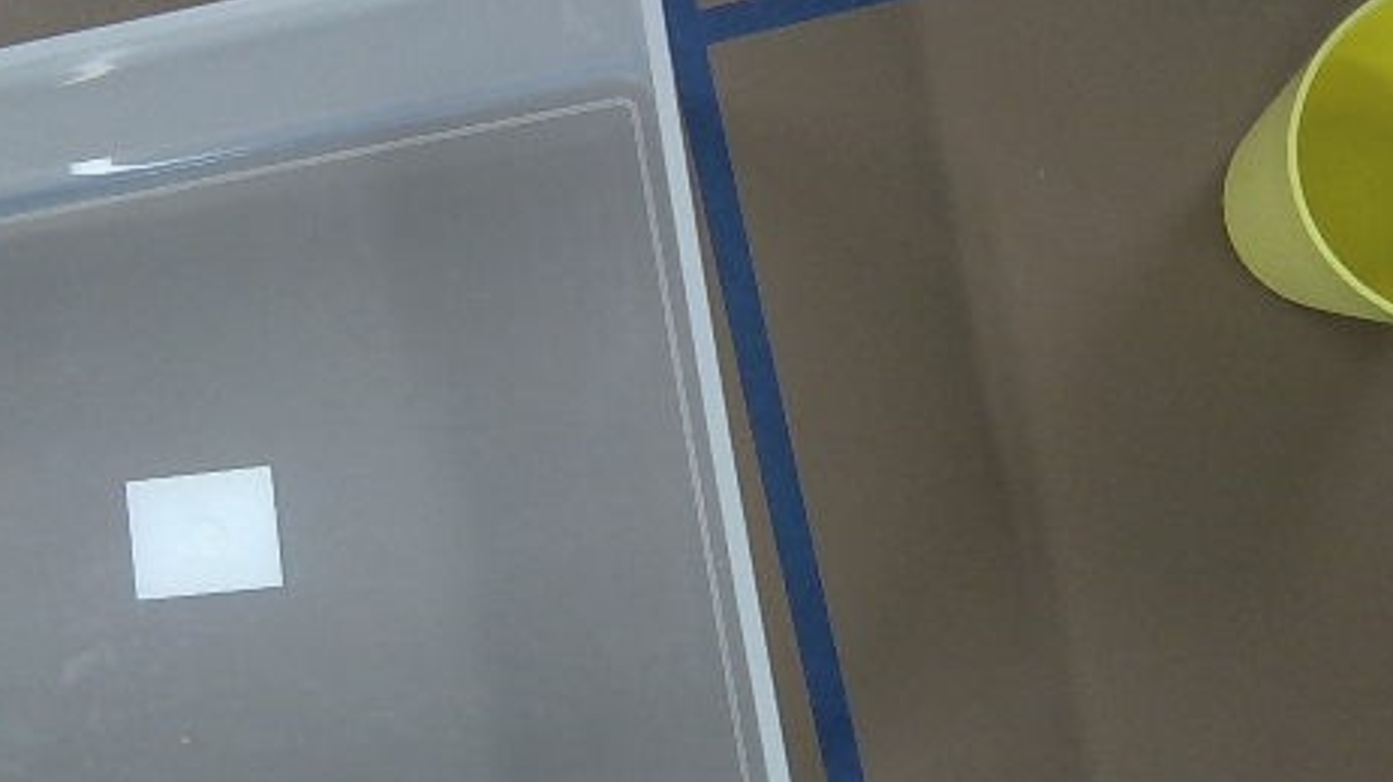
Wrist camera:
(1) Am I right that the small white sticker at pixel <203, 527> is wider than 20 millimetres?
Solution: Yes
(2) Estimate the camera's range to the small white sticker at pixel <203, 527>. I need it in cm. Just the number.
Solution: 40.6
